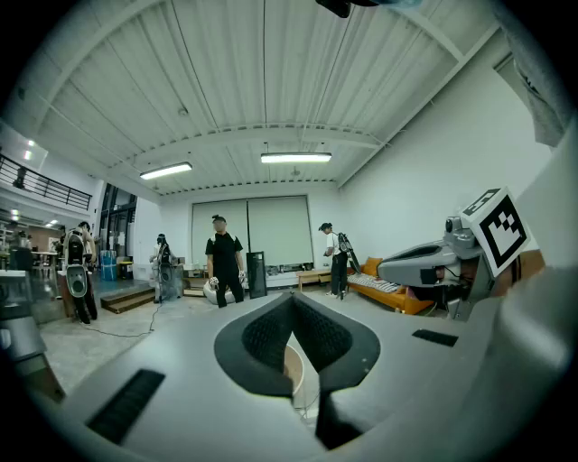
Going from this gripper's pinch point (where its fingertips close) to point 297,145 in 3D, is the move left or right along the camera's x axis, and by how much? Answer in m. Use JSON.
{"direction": "right", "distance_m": 0.162}

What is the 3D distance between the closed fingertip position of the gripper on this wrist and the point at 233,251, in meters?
2.236

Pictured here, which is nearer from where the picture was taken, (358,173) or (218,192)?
(358,173)

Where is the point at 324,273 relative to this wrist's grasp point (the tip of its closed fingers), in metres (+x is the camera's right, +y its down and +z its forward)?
(0.868, 1.061, 3.077)

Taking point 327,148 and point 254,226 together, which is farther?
point 254,226

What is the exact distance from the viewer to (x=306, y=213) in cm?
420.6

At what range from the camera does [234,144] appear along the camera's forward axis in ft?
7.234

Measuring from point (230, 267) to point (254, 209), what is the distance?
2406 millimetres

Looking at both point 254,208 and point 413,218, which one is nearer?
point 413,218

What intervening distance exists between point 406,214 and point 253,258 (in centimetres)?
327.0

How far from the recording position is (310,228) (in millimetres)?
4082

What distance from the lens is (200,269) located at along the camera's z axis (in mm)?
3415

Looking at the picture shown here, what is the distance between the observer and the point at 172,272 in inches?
115.85

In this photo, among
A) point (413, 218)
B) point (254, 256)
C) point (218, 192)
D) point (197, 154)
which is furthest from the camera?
point (218, 192)

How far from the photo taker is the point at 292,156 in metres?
2.169

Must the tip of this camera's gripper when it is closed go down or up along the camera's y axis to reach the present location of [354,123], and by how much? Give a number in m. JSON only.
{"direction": "up", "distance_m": 1.860}

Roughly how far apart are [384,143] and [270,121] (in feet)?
6.792

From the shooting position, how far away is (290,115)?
171.8 cm

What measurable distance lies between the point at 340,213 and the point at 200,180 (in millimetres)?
4231

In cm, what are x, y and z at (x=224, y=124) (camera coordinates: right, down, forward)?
(-100.8, -162.6, 170.8)

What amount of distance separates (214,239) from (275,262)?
88.38 inches

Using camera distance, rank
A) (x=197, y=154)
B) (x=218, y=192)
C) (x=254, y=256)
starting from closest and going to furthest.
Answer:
(x=197, y=154)
(x=254, y=256)
(x=218, y=192)

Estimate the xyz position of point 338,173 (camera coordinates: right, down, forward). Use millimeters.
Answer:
(1424, -1593, 3655)

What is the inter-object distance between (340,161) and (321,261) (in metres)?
2.770

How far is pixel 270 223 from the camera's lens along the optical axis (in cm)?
409.2

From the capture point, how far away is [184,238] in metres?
3.621

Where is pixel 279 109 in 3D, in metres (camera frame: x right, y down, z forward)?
(-0.135, -1.714, 1.585)
